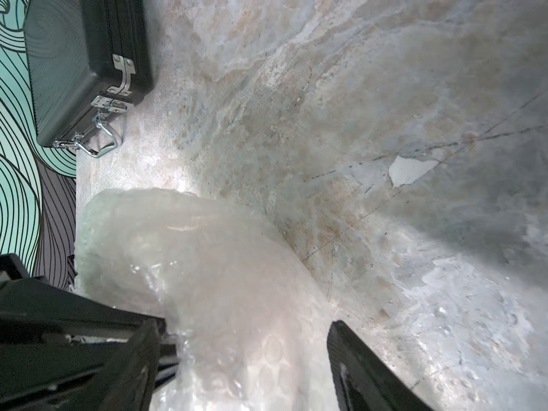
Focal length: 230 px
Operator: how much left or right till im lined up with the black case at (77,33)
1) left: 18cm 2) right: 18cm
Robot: 1)
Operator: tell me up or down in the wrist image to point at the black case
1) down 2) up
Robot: 2)
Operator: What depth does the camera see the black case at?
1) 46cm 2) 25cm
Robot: 2)
